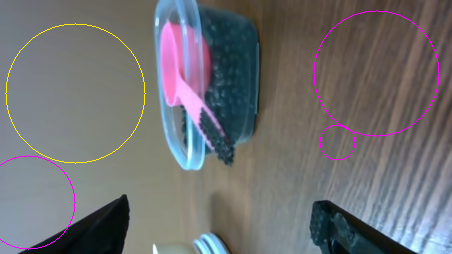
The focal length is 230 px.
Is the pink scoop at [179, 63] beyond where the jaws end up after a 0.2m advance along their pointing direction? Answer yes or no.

no

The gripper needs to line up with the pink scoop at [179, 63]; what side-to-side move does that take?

It comes to 0.035m left.

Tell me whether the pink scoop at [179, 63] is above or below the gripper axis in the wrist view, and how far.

You need 0.042m up.

